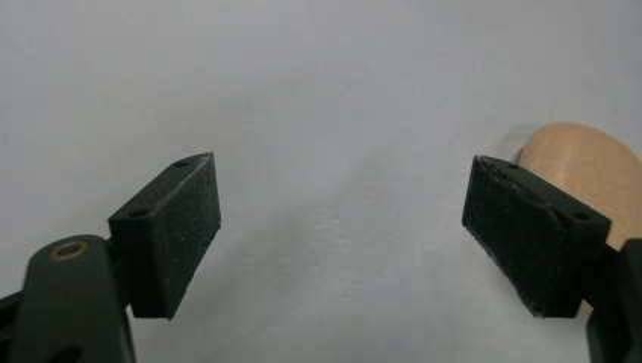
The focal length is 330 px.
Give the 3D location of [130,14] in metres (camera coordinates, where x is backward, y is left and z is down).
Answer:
(-0.184, 0.107, -0.095)

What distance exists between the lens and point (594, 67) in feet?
0.712

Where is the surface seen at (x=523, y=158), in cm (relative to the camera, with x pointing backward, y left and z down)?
(-15.8, -9.7, -1.1)

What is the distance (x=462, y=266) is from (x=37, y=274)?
0.144 metres

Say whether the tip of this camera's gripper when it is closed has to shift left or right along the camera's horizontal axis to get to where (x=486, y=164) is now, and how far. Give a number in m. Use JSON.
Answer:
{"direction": "right", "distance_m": 0.044}

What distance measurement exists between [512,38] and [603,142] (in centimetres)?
10.0

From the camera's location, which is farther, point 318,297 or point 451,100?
point 451,100

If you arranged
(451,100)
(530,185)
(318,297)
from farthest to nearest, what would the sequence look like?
(451,100), (318,297), (530,185)

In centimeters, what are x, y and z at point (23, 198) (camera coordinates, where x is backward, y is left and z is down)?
(-13.2, 12.1, 0.7)

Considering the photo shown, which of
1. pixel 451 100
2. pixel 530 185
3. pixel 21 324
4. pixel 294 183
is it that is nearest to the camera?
pixel 21 324

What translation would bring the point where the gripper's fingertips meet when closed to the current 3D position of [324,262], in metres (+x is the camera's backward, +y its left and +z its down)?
(-0.029, 0.003, 0.038)

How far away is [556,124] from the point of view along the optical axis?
0.545 feet

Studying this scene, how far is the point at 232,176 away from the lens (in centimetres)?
14.9

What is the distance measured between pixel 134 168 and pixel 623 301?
164 mm

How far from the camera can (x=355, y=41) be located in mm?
198

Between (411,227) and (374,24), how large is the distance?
0.133 metres

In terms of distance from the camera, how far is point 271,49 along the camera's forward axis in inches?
7.34

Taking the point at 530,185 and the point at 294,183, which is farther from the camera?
the point at 294,183

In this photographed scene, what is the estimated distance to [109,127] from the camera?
0.151 m

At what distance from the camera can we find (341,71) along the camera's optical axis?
0.186 meters

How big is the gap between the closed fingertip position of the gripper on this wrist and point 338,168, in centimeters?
5.0

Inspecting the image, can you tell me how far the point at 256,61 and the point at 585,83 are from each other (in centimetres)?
20.7

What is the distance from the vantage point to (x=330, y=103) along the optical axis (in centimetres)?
17.5

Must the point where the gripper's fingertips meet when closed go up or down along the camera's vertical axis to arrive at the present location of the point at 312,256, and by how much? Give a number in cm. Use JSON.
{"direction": "down", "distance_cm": 3.6}

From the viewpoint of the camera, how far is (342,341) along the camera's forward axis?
0.125m
